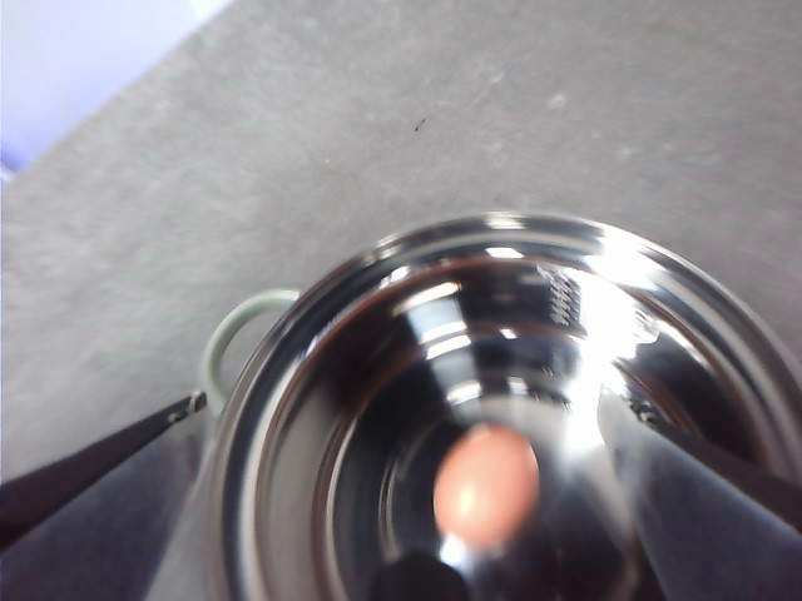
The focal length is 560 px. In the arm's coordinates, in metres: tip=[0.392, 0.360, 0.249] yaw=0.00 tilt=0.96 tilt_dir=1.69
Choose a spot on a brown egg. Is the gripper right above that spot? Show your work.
Brown egg: at (486, 486)
Where the gripper would land: (462, 534)
Gap right in the picture ≈ 0.013 m
Gap up in the picture ≈ 0.018 m
Picture right, in the arm's axes = (cos(yaw), sin(yaw)) = (cos(0.00), sin(0.00)) = (1.000, 0.000)
Picture up, in the arm's axes = (-sin(yaw), cos(yaw)) = (0.000, 1.000)
Move = gap right · picture right + gap up · picture up = 0.013 · (1.000, 0.000) + 0.018 · (0.000, 1.000) = (0.013, 0.018) m
New position = tip + move = (0.392, 0.360) + (0.013, 0.018) = (0.405, 0.378) m
Distance to move = √(0.013² + 0.018²) = 0.022 m
Lined up (within 0.02 m)? 0.022 ≥ 0.02, so no
